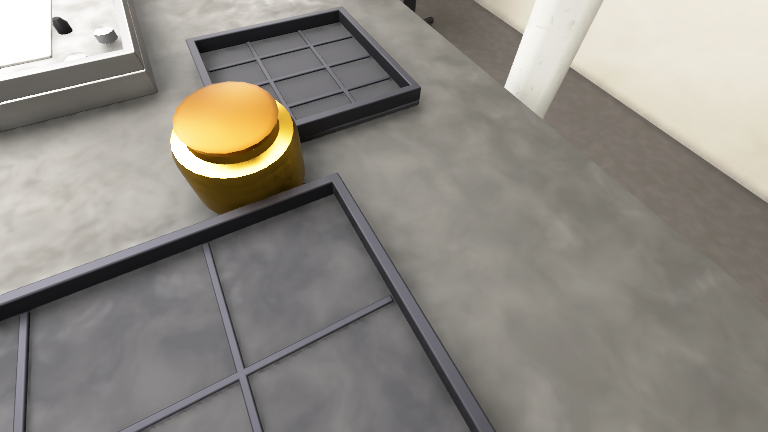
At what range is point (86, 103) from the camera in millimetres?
382

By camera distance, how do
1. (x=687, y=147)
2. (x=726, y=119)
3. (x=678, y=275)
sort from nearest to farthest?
(x=678, y=275), (x=726, y=119), (x=687, y=147)

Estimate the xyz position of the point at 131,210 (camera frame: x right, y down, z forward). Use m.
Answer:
(-0.231, -0.005, 0.313)

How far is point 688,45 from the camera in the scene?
1358 mm

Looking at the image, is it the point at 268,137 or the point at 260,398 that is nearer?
the point at 260,398

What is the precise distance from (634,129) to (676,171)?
263mm

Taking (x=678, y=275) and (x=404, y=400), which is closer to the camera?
(x=404, y=400)

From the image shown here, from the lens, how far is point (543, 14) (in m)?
0.531

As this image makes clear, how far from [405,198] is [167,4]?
52.2cm

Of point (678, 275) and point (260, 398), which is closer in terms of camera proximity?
point (260, 398)

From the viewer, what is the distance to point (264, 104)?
277 millimetres

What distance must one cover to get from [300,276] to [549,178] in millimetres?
265

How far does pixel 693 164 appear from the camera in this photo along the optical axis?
4.717ft

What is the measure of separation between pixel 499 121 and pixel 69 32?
0.540 m

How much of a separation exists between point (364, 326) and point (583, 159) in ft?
0.969

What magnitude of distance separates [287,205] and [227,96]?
0.100 m

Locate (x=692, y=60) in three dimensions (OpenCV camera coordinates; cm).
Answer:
(123.2, -62.1, 136.5)

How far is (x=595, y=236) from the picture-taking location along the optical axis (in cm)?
31.3

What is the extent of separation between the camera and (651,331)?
26.4 cm

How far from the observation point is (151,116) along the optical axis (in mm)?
387

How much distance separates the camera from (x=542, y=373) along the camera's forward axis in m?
0.244

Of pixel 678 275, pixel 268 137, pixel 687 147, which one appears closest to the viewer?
pixel 268 137

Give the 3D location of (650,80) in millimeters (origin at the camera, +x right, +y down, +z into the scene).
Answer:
(1186, -603, 1521)
